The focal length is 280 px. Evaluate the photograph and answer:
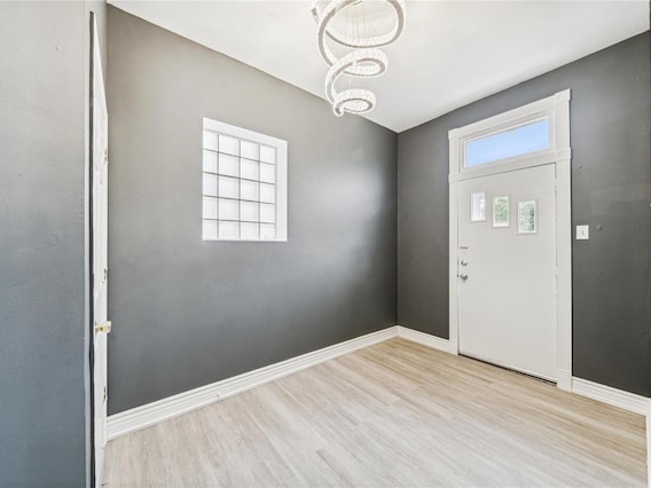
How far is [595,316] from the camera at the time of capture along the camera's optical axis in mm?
2422

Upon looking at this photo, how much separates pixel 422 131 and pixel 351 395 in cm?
320

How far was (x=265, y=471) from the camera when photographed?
5.06ft

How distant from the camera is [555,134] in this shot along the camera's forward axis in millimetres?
2621

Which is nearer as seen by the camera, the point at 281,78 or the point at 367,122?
the point at 281,78

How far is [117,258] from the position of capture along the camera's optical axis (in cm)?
177

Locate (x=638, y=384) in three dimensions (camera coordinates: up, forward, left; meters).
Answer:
(-1.05, 2.22, -2.33)

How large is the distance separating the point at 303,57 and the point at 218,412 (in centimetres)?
296

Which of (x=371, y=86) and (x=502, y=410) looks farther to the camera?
(x=371, y=86)

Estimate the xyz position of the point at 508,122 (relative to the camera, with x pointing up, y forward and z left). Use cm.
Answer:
(123, 292, -183)

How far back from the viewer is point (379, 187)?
12.1 ft

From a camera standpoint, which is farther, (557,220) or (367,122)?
(367,122)

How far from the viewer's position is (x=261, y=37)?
6.95ft

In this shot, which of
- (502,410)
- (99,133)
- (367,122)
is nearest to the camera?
(99,133)

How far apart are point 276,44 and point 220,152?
0.98m

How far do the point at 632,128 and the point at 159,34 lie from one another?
363cm

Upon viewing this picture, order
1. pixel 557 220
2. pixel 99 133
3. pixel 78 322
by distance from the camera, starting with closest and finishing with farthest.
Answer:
1. pixel 78 322
2. pixel 99 133
3. pixel 557 220

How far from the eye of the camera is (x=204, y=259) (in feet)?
7.15

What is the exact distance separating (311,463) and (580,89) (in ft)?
11.6

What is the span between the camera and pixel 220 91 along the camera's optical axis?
227 cm

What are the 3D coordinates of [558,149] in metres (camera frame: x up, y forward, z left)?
(0.84, 2.60, -2.06)

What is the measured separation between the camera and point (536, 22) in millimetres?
2078

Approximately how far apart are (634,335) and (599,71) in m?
2.11
